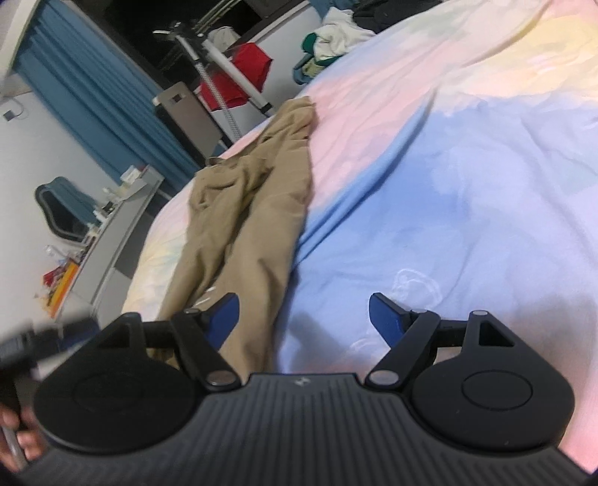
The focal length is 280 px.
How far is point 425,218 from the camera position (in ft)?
0.561

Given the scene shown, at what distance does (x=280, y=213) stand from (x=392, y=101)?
187mm

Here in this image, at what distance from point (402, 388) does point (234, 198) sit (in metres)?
0.295

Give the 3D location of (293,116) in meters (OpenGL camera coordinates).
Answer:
(-0.015, 0.185, -0.397)

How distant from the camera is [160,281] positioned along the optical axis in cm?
45.5

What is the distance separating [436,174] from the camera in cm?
18.4

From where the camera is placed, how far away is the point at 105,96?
1543mm

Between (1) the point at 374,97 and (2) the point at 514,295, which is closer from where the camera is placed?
(2) the point at 514,295

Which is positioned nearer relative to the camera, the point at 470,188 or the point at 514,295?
the point at 514,295

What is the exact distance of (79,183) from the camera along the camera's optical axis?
5.180ft

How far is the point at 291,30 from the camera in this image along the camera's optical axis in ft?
4.287

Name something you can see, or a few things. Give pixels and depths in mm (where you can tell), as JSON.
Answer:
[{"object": "stand", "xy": [231, 67], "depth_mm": 986}, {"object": "garment", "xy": [254, 209]}]

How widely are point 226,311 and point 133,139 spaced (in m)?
2.279

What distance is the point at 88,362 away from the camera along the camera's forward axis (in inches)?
1.96

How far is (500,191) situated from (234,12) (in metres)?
2.114

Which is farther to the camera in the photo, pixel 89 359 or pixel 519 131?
pixel 519 131

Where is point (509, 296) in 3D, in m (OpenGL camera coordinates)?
(0.103, -0.030, -0.109)

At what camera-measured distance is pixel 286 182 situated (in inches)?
11.53
